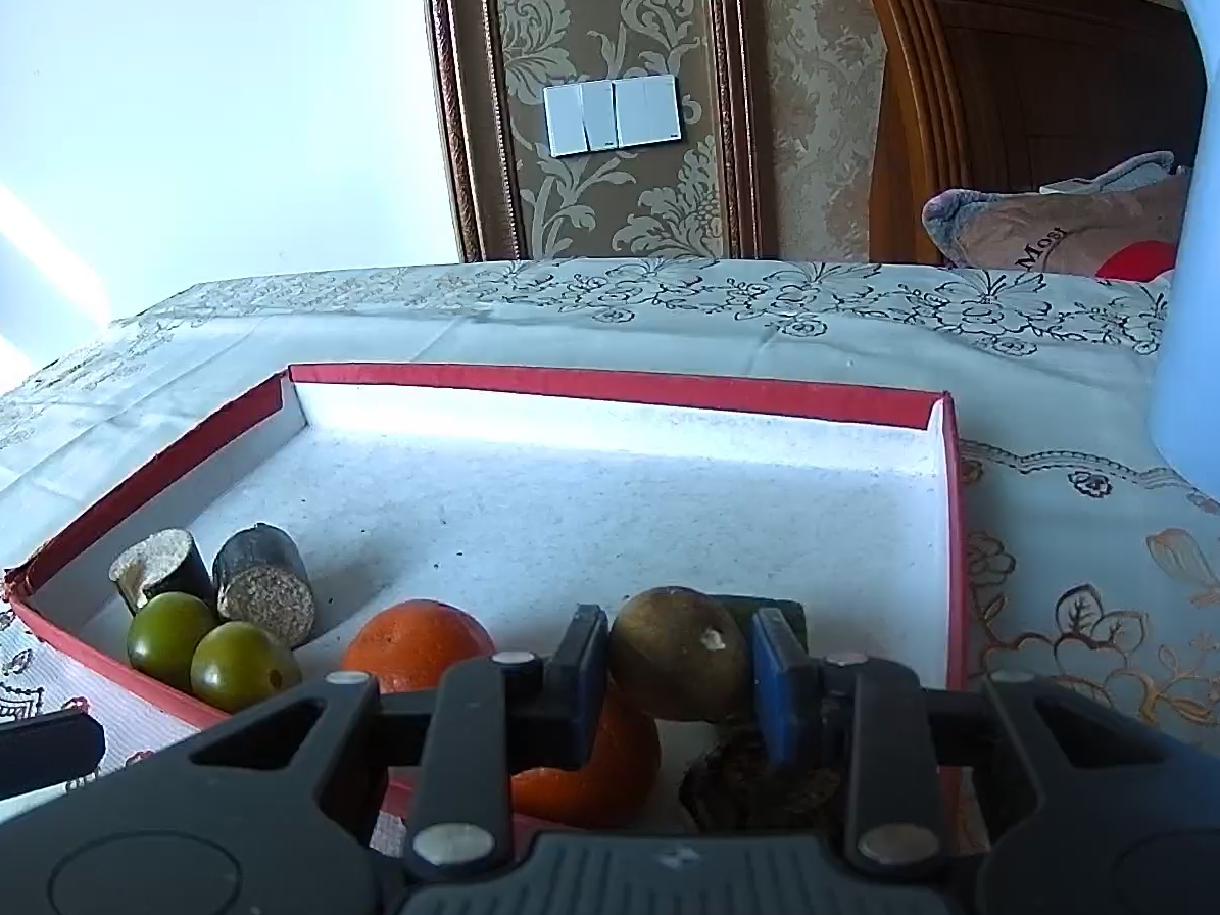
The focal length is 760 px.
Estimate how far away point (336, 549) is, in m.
0.27
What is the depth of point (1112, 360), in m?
0.37
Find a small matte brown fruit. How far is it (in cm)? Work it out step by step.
Pixel: (679, 662)
Endpoints: (679, 587), (679, 720)
Span in the image = 720 − 587 = 133 px
Actual span ≈ 2.5 cm
Depth = focal length × actual span ÷ span in the image = 760 × 2.5 ÷ 133 = 14.3 cm
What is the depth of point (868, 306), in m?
0.46
